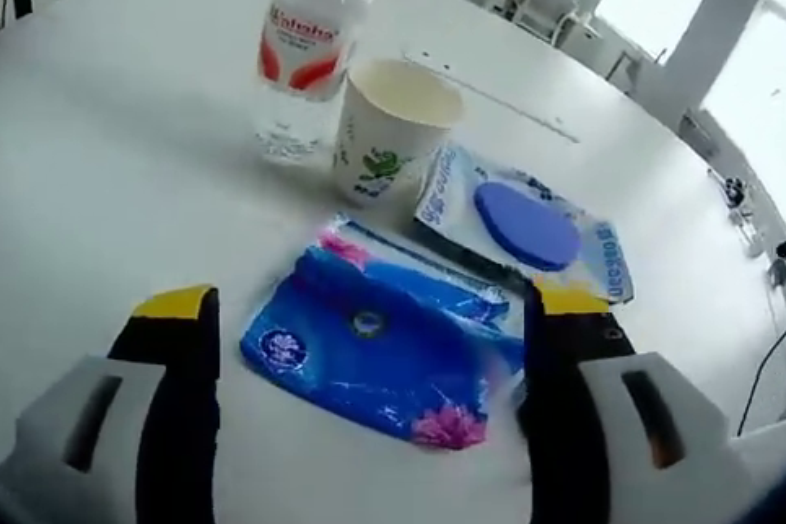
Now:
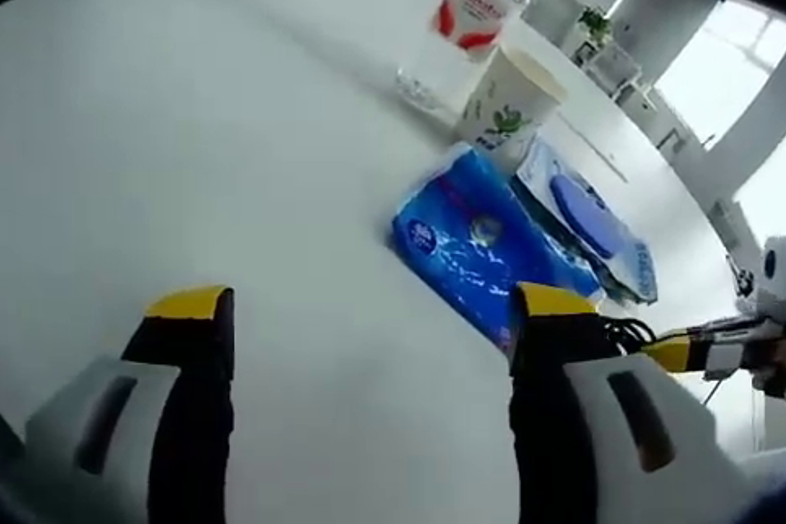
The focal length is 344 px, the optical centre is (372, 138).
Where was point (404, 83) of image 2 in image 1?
[263, 138]
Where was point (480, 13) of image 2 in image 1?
[304, 41]
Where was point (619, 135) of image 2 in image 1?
[562, 88]
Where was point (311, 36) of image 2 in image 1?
[155, 110]
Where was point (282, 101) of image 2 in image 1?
[120, 216]
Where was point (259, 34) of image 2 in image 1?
[98, 131]
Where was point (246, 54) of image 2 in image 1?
[85, 164]
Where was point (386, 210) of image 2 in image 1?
[244, 321]
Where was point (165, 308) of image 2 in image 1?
on the gripper
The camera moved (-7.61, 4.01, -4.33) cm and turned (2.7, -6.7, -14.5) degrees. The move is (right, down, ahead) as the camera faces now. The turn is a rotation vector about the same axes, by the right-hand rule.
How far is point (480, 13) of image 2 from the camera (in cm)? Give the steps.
Match in image 1: (304, 41)
Lens distortion: too large to triangulate
Depth ≈ 21.8 cm
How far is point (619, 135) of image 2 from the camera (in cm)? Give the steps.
Match in image 1: (562, 88)
Lens distortion: too large to triangulate
Depth ≈ 62.5 cm
